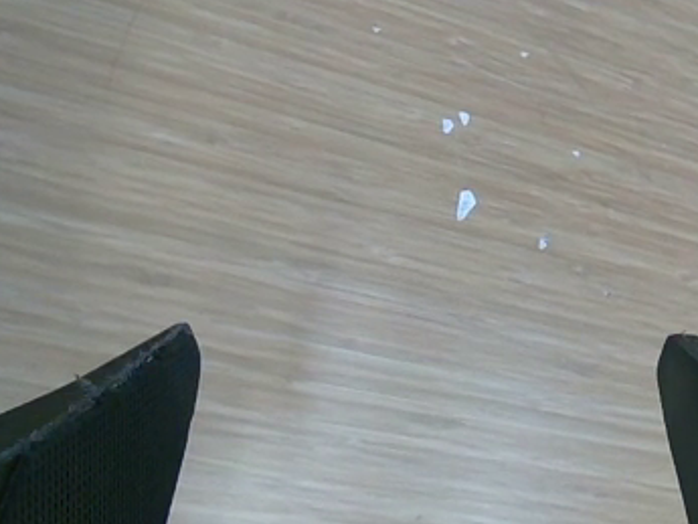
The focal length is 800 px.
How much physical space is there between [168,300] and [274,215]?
2.39 inches

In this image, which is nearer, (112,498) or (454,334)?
(112,498)

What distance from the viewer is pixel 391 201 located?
1.284 ft

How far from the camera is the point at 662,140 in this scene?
1.403ft

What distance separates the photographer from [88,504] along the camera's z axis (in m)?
0.108

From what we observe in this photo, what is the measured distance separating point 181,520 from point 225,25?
0.226 metres

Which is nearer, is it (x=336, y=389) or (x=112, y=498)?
(x=112, y=498)

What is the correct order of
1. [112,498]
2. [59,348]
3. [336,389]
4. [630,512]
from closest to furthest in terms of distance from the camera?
[112,498]
[59,348]
[336,389]
[630,512]

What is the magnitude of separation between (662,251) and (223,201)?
0.235m

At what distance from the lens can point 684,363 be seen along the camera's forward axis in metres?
0.131

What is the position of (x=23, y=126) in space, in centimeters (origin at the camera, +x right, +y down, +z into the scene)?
(-13.9, -5.8, 36.0)

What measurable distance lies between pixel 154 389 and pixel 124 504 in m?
0.019

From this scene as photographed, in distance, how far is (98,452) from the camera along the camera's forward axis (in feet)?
0.362

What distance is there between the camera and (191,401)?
5.92 inches

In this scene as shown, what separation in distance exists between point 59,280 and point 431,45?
8.19 inches

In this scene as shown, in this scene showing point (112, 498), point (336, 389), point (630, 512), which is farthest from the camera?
point (630, 512)

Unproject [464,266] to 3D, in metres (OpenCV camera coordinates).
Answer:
(0.058, 0.002, 0.396)

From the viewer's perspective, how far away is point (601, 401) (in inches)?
15.97

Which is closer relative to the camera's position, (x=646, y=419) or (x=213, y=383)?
(x=213, y=383)

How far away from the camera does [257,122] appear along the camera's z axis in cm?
38.1

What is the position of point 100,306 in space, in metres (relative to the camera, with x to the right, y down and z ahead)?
(-0.106, 0.019, 0.359)

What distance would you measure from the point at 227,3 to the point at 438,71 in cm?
10.7

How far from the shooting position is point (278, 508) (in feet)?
1.205
